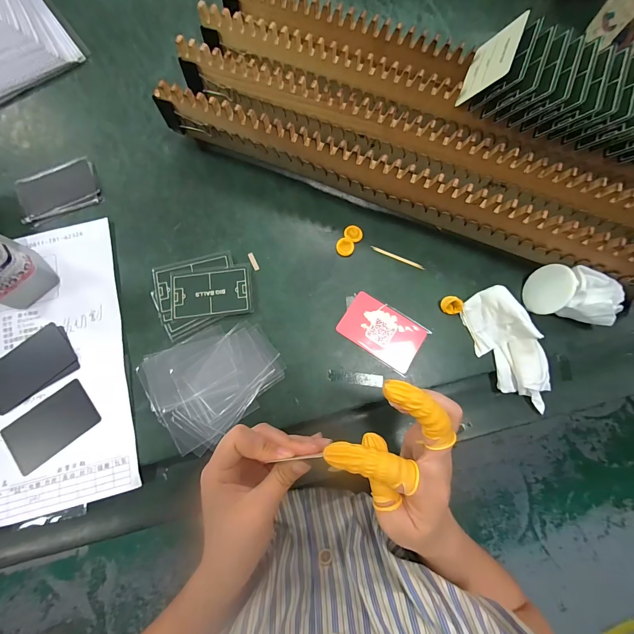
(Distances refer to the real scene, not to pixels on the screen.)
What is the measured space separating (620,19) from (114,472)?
2.537ft

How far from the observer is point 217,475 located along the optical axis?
217 millimetres

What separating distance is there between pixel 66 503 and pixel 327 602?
9.95 inches

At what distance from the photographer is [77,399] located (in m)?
0.312

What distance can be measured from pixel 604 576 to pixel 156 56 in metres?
1.682

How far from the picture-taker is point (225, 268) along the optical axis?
342 millimetres

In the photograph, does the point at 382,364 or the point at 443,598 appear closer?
the point at 443,598

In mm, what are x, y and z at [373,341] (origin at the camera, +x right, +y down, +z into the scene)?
(61, 26, 330)

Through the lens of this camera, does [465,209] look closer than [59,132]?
Yes

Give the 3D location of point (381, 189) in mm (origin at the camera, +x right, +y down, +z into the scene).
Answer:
(67, -133, 319)

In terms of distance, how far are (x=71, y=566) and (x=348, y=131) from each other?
1.387 m

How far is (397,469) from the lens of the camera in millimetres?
195

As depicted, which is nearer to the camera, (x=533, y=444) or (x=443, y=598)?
(x=443, y=598)

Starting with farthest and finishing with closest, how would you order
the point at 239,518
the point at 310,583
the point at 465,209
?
the point at 465,209
the point at 310,583
the point at 239,518

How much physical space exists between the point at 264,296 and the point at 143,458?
0.199m

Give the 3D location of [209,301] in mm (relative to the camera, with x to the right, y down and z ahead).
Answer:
(-117, -16, 333)

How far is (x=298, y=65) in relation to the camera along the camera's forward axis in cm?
35.2

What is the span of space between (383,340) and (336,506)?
6.98 inches

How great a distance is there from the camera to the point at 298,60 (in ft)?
1.139

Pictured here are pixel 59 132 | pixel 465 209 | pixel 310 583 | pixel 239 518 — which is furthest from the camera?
pixel 59 132

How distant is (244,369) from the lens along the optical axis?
12.45 inches

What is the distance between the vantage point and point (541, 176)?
11.80 inches

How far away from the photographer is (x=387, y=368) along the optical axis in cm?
32.6
